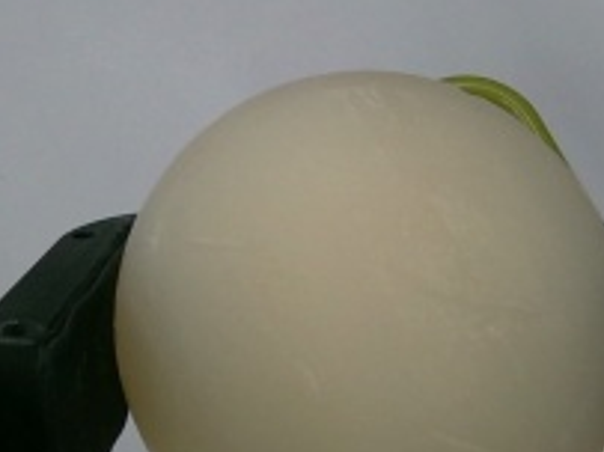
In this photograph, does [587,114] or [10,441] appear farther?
[587,114]

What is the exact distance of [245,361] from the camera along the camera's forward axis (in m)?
0.073

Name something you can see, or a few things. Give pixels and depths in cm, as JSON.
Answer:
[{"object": "cream-white ball", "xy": [370, 316], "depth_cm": 7.1}]

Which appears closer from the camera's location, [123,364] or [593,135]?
[123,364]

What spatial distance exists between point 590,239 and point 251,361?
0.140ft

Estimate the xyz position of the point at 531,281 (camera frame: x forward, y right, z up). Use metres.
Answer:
(0.073, 0.026, -0.006)

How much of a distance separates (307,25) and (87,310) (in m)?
0.169

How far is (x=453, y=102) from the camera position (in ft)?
0.258

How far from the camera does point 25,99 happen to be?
0.717 feet

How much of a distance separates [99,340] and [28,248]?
142 mm

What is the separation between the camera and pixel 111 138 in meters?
0.213

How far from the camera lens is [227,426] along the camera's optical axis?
74mm

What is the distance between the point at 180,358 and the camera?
0.075 m

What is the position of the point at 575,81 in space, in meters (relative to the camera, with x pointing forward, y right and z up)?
(0.212, 0.090, 0.047)

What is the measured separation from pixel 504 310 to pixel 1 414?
5.5cm

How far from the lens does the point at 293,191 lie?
0.241ft

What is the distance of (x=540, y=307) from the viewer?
0.239ft

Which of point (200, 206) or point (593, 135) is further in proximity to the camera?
point (593, 135)
